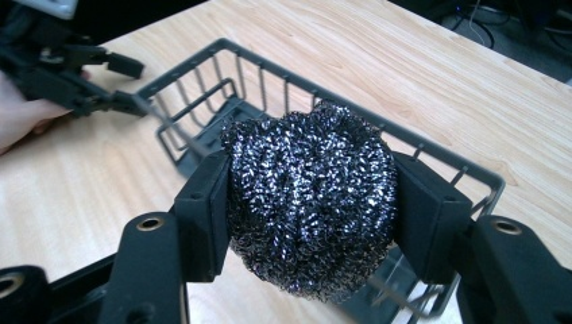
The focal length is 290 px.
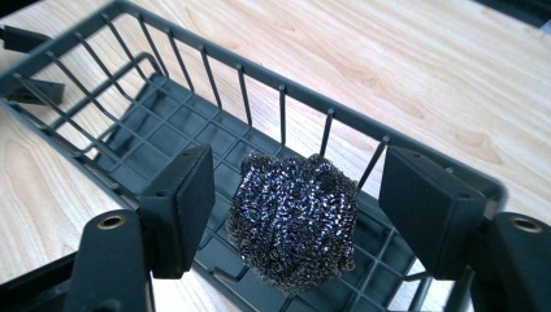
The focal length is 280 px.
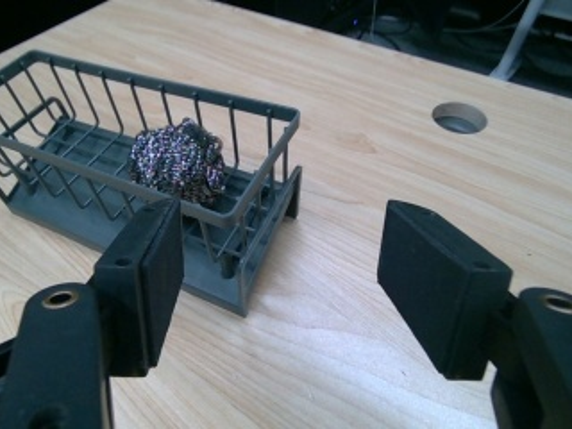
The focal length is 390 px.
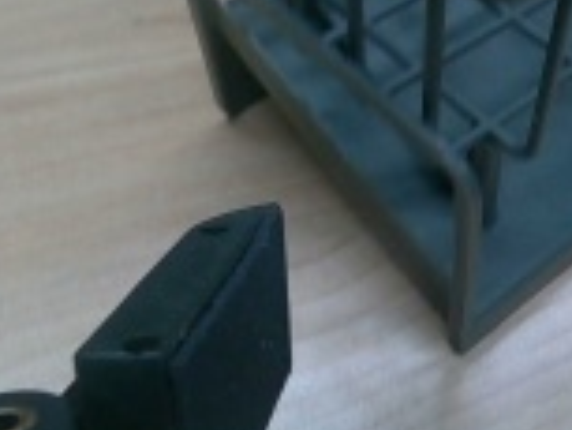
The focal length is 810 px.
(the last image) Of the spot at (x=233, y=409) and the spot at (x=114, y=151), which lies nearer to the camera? The spot at (x=233, y=409) is nearer.
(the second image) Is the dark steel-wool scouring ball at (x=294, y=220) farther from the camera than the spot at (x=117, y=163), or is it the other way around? The spot at (x=117, y=163) is deeper.
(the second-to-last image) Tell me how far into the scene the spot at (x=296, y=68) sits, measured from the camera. The camera is 45.1 centimetres from the spot at (x=296, y=68).
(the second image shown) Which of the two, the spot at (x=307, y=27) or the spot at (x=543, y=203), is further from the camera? the spot at (x=307, y=27)
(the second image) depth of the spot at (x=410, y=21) Close to 30.5 centimetres.
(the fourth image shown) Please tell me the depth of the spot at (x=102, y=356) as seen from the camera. It's 7.3 centimetres away.
